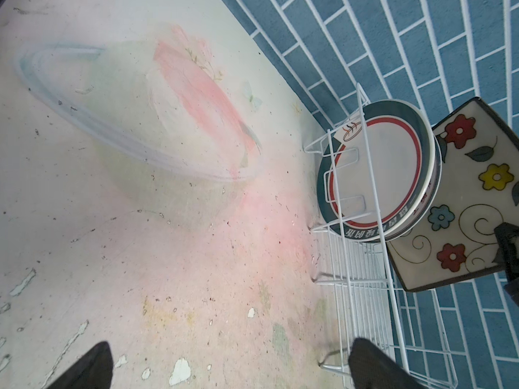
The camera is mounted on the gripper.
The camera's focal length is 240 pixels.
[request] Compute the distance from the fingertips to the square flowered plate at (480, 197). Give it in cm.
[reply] 39.0 cm
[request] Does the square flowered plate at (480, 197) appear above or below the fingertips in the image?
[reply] above
